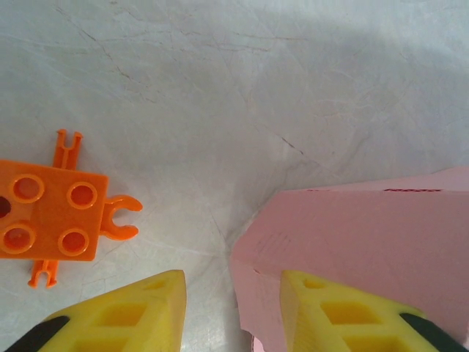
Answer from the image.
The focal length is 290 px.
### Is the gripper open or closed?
The gripper is open, with a gap between its two yellow fingers.

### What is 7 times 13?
91

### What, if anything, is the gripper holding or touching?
Nothing is clearly gripped; a pink object is by the right finger.

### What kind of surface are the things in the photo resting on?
They are on a pale grey surface with a marbled look and faint lines.

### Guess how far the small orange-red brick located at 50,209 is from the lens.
9.5 centimetres

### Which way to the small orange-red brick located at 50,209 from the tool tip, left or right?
left

